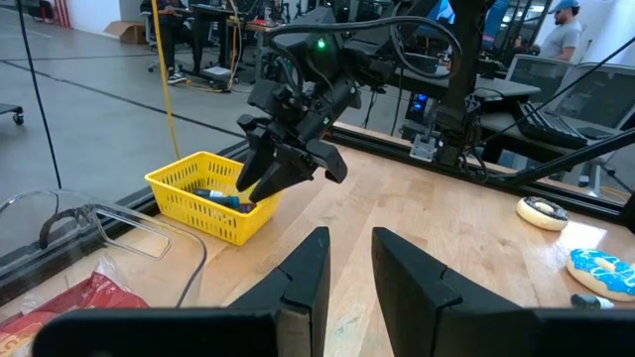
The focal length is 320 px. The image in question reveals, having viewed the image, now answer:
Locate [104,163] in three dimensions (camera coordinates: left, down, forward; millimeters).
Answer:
(1420, -125, 2099)

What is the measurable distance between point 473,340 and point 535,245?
57.0 centimetres

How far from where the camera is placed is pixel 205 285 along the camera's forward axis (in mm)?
340

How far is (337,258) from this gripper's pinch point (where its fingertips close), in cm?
31.0

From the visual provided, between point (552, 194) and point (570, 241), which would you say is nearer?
point (570, 241)

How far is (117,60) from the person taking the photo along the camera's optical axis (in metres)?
4.62

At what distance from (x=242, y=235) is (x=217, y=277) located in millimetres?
56

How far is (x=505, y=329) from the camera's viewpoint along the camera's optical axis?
0.04 metres

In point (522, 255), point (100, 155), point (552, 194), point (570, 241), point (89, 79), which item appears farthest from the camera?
point (89, 79)

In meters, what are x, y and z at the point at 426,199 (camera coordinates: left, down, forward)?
(-0.195, 0.033, 0.591)

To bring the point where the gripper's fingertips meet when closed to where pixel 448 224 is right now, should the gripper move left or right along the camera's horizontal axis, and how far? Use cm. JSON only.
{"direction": "right", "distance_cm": 20.2}

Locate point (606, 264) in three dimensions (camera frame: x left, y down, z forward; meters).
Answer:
(-0.393, 0.113, 0.436)

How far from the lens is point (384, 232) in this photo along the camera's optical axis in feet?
0.33

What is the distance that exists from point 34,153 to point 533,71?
3.58m

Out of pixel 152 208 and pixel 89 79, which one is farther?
pixel 89 79

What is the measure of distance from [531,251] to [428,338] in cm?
53.4

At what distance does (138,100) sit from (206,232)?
348.2 cm

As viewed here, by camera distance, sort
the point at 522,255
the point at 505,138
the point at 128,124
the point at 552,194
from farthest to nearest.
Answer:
the point at 128,124
the point at 505,138
the point at 552,194
the point at 522,255

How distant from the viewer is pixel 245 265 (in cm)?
37.4

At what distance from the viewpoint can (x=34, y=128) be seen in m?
2.38

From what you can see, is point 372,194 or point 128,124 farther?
point 128,124

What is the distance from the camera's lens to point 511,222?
567 mm

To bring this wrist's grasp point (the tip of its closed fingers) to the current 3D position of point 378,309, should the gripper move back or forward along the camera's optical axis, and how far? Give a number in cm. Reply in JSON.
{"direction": "forward", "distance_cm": 23.7}

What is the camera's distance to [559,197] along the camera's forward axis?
0.66 metres

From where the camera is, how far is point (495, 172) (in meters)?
0.73

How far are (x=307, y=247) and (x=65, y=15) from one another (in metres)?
7.31

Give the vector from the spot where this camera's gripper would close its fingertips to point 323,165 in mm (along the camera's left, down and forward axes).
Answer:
(6, -38, 249)
